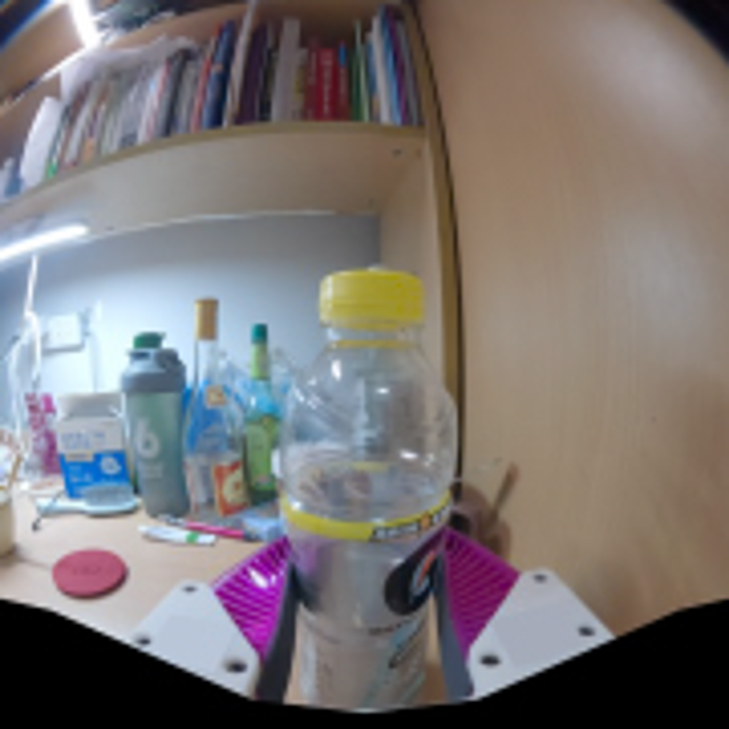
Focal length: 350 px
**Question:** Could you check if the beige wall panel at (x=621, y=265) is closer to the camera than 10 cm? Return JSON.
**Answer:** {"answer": false}

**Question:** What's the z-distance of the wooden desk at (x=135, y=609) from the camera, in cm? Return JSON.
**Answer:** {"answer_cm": 19.3}

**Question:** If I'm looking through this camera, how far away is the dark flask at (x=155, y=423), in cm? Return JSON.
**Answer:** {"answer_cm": 38.4}

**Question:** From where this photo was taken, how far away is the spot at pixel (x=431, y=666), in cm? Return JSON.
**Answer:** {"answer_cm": 16.1}

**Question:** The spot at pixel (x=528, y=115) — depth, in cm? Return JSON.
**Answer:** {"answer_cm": 20.7}

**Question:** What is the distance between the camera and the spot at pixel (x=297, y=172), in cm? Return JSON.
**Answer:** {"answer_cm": 43.4}

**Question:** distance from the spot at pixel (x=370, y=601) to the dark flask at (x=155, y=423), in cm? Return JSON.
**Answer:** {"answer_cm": 39.2}

